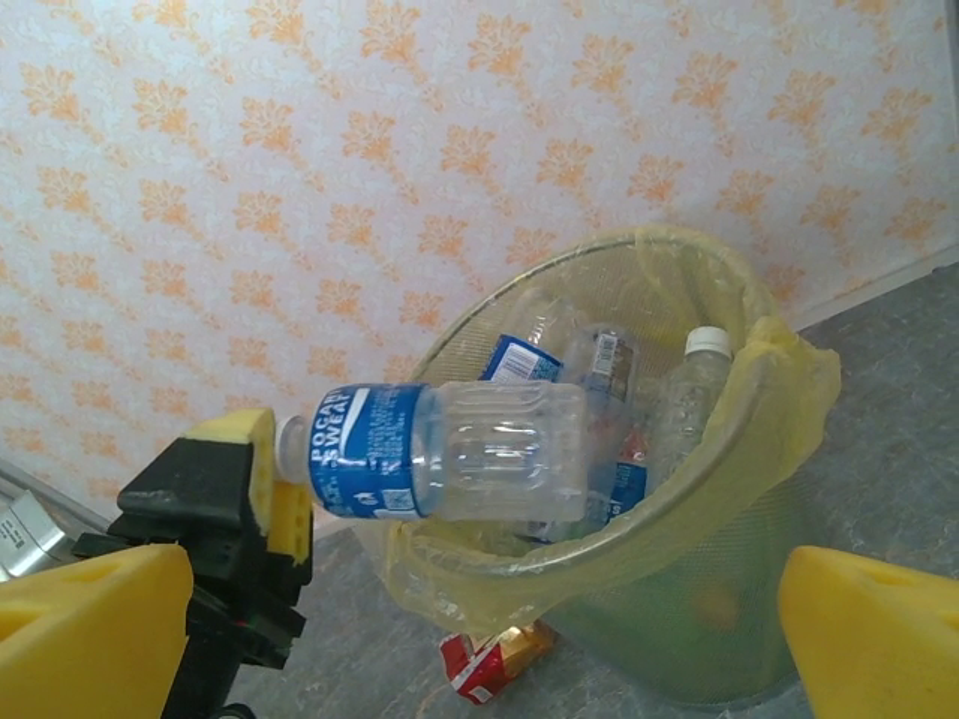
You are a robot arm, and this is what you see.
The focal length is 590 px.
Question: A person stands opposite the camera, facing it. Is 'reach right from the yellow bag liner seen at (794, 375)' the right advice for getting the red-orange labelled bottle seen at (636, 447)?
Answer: yes

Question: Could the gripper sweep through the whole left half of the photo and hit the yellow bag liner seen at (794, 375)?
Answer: no

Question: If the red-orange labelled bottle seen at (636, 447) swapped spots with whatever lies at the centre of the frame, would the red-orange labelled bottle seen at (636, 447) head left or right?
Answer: left

